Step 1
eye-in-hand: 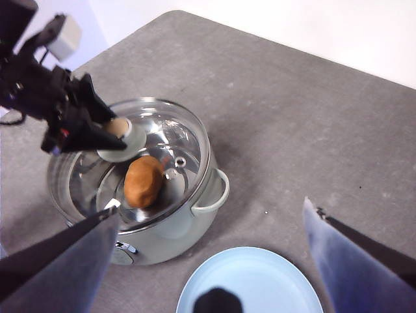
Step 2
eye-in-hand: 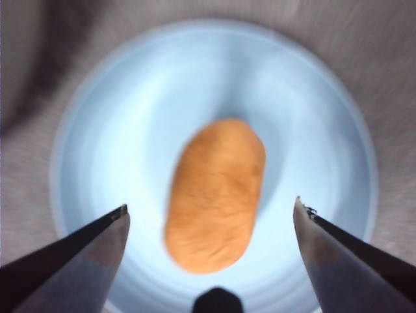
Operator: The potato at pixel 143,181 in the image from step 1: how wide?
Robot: about 0.061 m
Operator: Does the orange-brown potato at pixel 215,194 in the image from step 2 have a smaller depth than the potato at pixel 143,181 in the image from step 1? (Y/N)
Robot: Y
